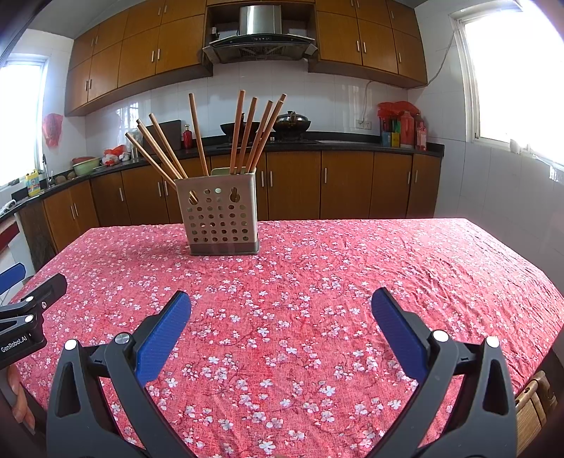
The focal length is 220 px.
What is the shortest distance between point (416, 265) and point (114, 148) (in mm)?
2624

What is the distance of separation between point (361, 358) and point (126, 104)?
8.543 feet

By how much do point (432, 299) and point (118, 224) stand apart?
2.021 m

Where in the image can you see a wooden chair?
[535, 409]

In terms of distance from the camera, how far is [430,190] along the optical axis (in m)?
1.613

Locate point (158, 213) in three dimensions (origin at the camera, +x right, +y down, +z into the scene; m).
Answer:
(-0.945, -0.121, 1.475)

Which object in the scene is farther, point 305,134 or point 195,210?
point 305,134

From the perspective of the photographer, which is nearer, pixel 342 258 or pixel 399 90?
pixel 342 258

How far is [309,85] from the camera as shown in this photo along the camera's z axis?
1709mm

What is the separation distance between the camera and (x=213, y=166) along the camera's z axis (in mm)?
1399

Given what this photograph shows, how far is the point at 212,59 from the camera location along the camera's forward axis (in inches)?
54.56

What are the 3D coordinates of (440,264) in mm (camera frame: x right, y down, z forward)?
(295, 66, 323)

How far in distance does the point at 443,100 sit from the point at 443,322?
2.078 meters

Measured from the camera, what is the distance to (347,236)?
17.44 inches

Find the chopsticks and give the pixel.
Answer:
(237, 134)

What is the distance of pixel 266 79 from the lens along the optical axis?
1.656m

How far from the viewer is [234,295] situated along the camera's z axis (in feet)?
0.922

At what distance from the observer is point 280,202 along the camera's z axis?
5.097 ft

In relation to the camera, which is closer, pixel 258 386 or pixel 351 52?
pixel 258 386
